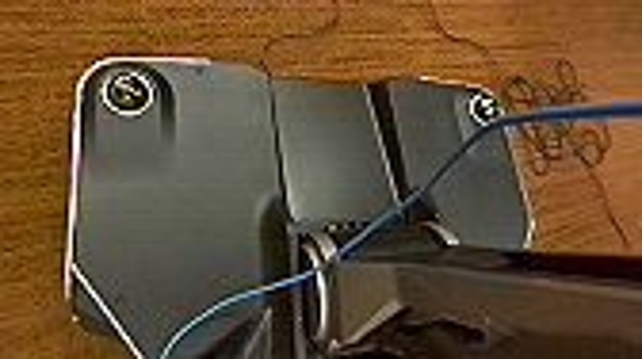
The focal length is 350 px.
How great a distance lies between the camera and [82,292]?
349 millimetres

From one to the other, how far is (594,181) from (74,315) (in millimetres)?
1251

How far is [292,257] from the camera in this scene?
0.374 metres

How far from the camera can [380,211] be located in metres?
0.506

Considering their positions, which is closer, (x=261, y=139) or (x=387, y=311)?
(x=387, y=311)

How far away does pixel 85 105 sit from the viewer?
1.273 ft

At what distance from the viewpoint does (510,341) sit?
0.187m

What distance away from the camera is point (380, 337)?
29.4cm

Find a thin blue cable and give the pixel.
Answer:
(437, 177)

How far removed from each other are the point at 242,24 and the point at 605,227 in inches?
45.36

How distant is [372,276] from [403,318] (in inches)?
1.55

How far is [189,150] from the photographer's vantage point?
415 millimetres

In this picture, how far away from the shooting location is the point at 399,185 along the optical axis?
52.3cm

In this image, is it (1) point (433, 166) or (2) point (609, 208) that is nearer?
(1) point (433, 166)

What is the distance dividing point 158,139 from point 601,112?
0.405 m

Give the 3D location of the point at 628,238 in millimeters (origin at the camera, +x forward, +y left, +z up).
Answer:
(1050, -933, -179)

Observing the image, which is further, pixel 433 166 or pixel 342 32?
pixel 342 32

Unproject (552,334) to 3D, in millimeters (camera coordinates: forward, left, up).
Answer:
(163, -109, -73)
